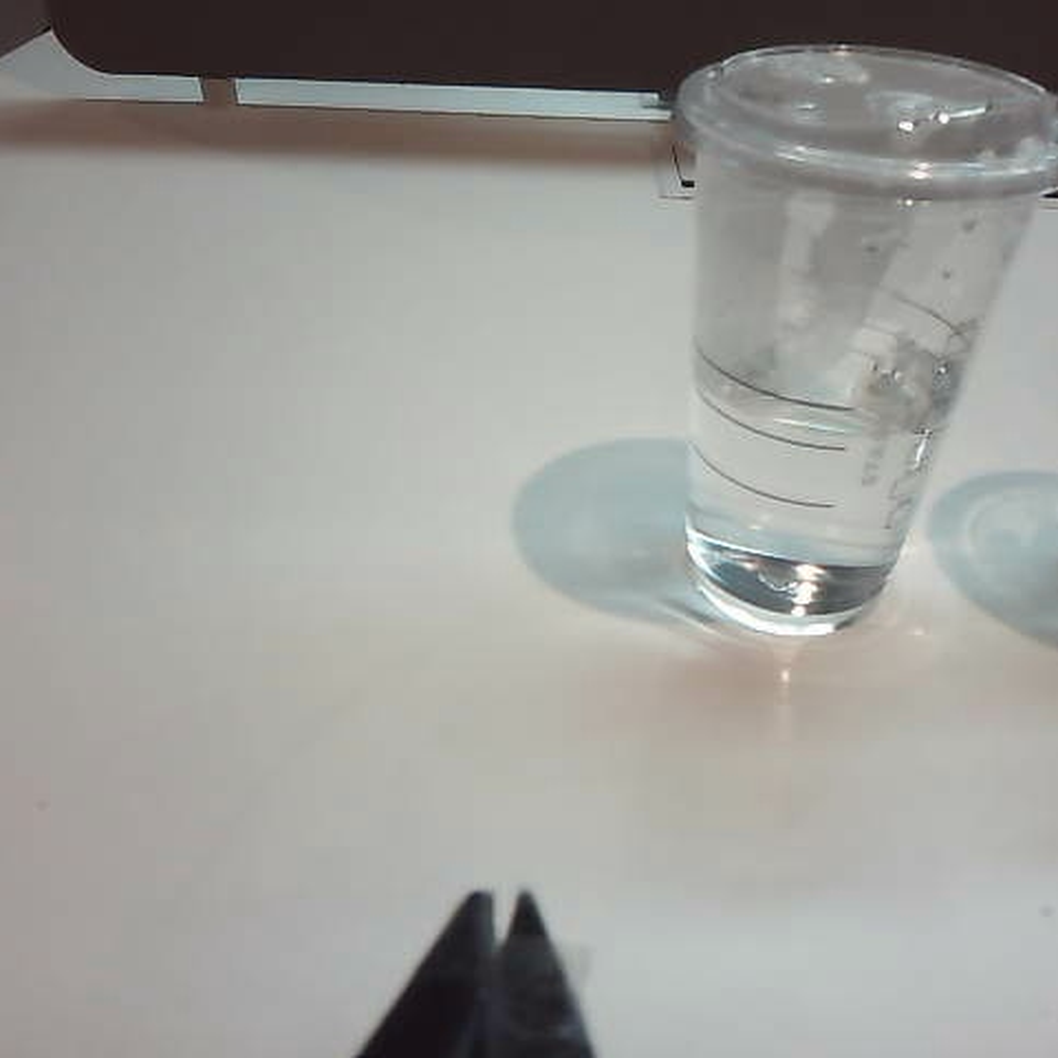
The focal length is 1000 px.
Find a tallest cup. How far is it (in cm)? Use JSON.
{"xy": [860, 355], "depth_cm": 24.3}
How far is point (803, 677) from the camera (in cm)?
29.3
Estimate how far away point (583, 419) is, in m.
0.401
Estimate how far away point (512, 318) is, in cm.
46.9
